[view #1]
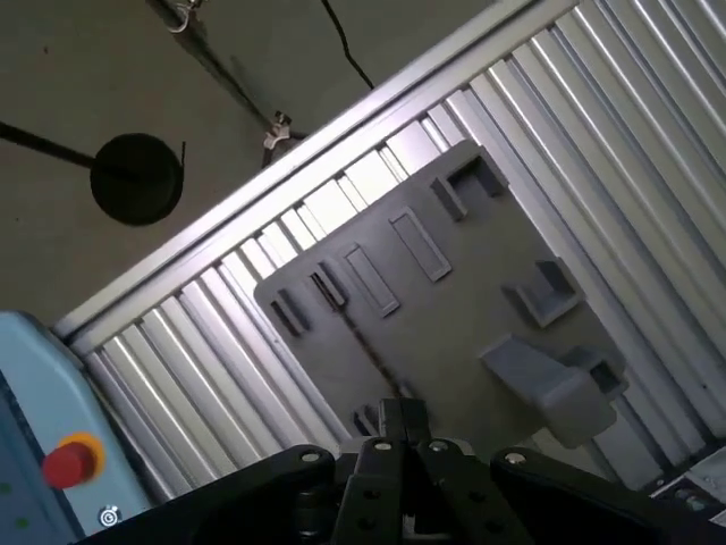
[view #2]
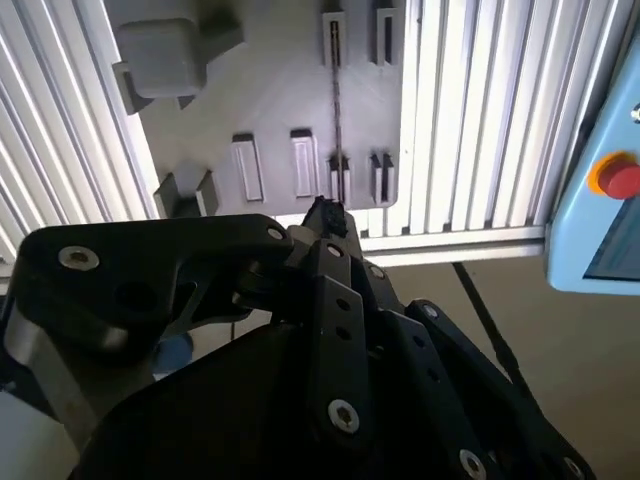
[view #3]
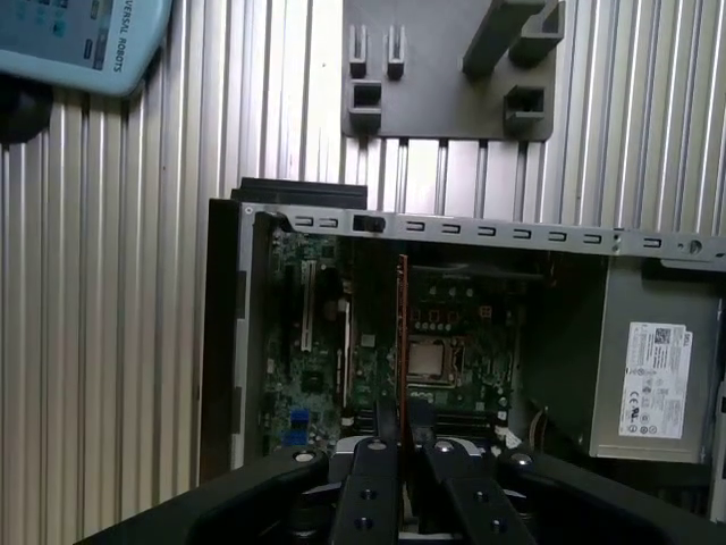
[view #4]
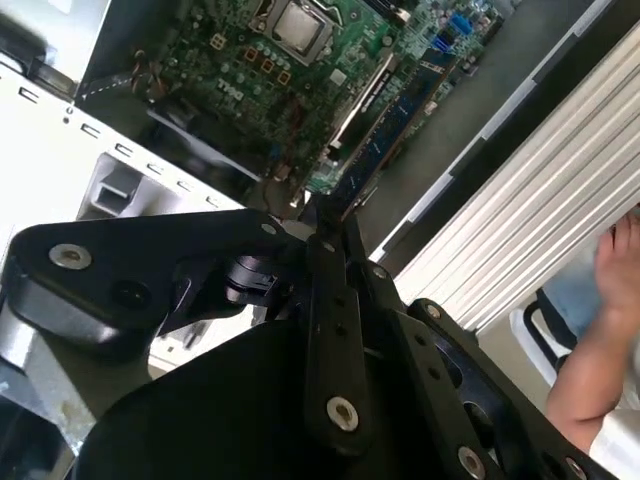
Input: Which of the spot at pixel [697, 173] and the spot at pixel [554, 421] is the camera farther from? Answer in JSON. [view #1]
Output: {"result": "spot at pixel [697, 173]"}
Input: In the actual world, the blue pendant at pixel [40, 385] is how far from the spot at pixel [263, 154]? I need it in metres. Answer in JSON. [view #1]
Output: {"result_m": 0.914}
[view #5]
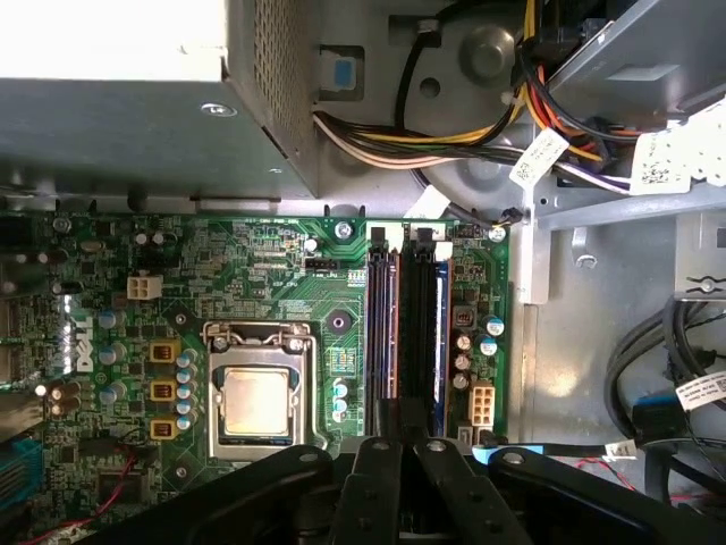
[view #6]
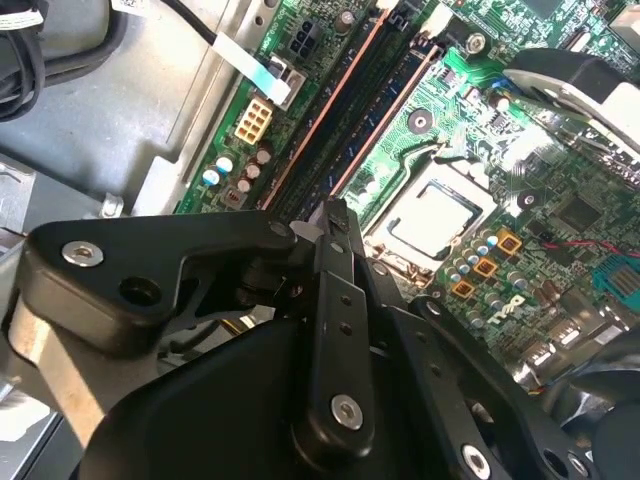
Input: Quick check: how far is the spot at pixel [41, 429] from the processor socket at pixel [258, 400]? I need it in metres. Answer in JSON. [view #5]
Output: {"result_m": 0.108}
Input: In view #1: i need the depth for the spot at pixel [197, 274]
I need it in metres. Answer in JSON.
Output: {"result_m": 0.357}
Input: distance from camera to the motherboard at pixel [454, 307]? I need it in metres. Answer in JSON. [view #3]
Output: {"result_m": 0.438}
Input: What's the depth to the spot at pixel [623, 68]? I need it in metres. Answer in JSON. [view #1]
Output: {"result_m": 0.340}
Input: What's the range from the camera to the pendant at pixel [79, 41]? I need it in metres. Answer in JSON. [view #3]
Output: {"result_m": 0.409}
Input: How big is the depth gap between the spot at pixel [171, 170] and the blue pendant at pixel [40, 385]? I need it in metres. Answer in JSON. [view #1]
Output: {"result_m": 0.824}
